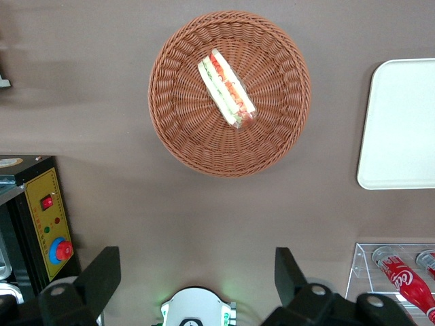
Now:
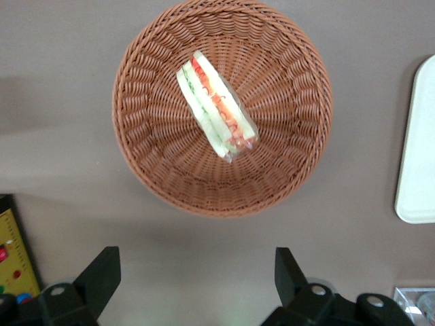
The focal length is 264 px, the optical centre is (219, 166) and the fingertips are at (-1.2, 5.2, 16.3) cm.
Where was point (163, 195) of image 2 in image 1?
[181, 157]
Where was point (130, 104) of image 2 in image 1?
[161, 86]
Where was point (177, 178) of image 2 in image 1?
[192, 146]
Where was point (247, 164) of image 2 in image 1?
[246, 138]
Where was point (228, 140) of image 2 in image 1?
[236, 113]
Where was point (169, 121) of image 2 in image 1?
[189, 101]
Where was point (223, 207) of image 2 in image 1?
[227, 169]
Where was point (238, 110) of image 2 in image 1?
[244, 92]
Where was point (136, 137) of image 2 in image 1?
[164, 112]
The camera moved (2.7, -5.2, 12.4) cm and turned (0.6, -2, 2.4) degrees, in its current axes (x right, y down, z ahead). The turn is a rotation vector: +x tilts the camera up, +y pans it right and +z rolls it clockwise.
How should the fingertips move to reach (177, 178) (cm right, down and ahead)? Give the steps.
Match in image 1: (192, 146)
Lens distortion: small
Without the rotation = (192, 146) rotated by (-0.6, 2, -2.4) degrees = (201, 150)
Parallax in y = 150 − 178 = -28 px
Pixels from centre = 150 − 166 = -16 px
Depth = (focal length × move down − pixels from centre × move ahead) ÷ parallax = (264 × (-5.2) − (-16) × 12.4) ÷ (-28) = (-1372.8 − (-198.4)) ÷ (-28) = -1174.4 ÷ (-28) = 41.9 cm
Right of the camera = (x − centre x) × depth ÷ focal length = (177 − 219) × 41.9 ÷ 264 = -6.7 cm
Down from the camera = (y − centre y) × depth ÷ focal length = (178 − 166) × 41.9 ÷ 264 = 1.9 cm
From the fingertips = (right, down, depth) − fingertips = (-6.7, 1.9, 41.9) − (-1.2, 5.2, 16.3) = (-5.5, -3.3, 25.6) cm
Between the fingers? no
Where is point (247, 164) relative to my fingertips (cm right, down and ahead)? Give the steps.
Match in image 1: (246, 138)
Lens distortion: small
Without the rotation = (246, 138) rotated by (-0.6, 2, -2.4) degrees = (254, 139)
Parallax in y = 139 − 164 = -25 px
Pixels from centre = 139 − 166 = -27 px
Depth = (focal length × move down − pixels from centre × move ahead) ÷ parallax = (264 × (-5.2) − (-27) × 12.4) ÷ (-25) = (-1372.8 − (-334.8)) ÷ (-25) = -1038 ÷ (-25) = 41.5 cm
Right of the camera = (x − centre x) × depth ÷ focal length = (247 − 219) × 41.5 ÷ 264 = 4.4 cm
Down from the camera = (y − centre y) × depth ÷ focal length = (164 − 166) × 41.5 ÷ 264 = -0.3 cm
From the fingertips = (right, down, depth) − fingertips = (4.4, -0.3, 41.5) − (-1.2, 5.2, 16.3) = (5.6, -5.5, 25.2) cm
Between the fingers? no
